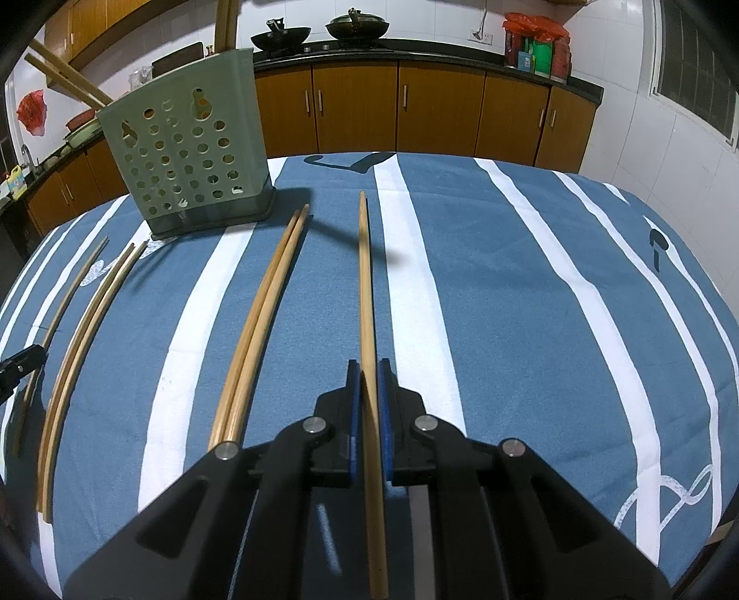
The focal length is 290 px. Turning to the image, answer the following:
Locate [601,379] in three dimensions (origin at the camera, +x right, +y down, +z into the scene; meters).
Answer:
(0.140, 0.047, 0.122)

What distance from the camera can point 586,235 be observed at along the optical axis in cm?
22.1

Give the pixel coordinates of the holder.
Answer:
(190,157)

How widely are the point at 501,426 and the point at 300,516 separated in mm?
101

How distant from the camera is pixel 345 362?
138 mm

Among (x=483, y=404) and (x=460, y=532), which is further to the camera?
(x=483, y=404)

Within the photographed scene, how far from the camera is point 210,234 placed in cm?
21.5

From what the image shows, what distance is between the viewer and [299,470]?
0.061m

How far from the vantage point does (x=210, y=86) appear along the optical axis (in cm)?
12.6

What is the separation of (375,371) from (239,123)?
0.185 meters

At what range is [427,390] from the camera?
0.128m

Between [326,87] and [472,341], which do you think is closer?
[472,341]

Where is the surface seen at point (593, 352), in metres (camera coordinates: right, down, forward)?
(0.142, 0.032, 0.134)

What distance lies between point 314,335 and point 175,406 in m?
0.089

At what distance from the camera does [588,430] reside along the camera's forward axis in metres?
0.104

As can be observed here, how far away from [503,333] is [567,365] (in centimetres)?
4.5

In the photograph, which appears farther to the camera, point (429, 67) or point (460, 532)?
point (429, 67)

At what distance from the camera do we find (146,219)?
0.200 metres
